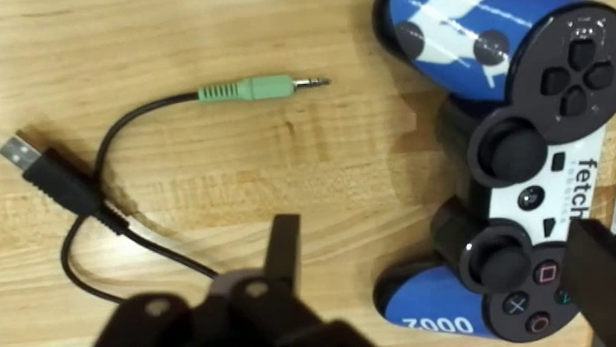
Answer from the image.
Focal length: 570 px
Question: which one is more distant the spot at [355, 319] or the green audio plug at [257, 87]
Answer: spot at [355, 319]

Question: Estimate the distance between the camera and the USB plug at [58, 182]. [centimetres]
Answer: 23

Question: Find the difference in distance from the camera, the spot at [102, 260] versus the spot at [501, 203]. [centimetres]
Answer: 5

Question: Is the spot at [149, 129] set back farther from the camera than the spot at [504, 35]? (Y/N)
Answer: Y

